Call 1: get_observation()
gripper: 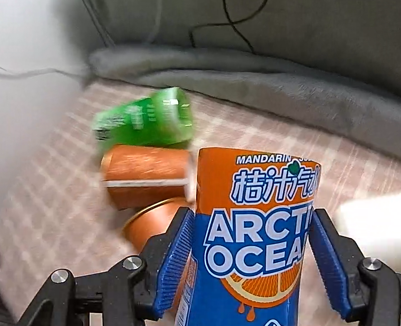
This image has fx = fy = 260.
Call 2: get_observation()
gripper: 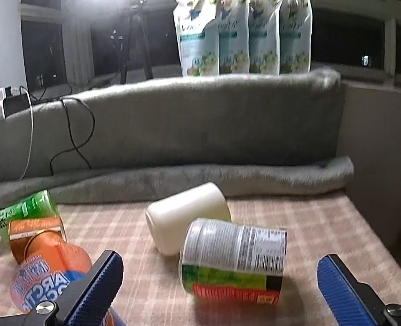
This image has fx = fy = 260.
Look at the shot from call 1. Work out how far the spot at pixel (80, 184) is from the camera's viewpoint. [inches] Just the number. 13.1
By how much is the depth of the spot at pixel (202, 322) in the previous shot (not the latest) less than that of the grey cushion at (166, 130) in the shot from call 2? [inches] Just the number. 14.1
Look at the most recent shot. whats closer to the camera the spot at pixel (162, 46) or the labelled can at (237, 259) labelled can at (237, 259)
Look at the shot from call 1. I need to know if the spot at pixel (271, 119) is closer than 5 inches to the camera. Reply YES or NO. NO
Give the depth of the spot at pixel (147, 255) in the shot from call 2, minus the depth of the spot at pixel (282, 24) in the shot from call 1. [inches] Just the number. 3.4
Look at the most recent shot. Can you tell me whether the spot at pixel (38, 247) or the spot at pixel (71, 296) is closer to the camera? spot at pixel (71, 296)
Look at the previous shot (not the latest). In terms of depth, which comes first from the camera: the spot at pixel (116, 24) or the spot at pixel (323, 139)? spot at pixel (323, 139)
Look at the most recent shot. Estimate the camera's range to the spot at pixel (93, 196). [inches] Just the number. 17.8
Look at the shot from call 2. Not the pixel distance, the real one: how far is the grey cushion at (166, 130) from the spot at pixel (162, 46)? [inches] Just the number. 33.6
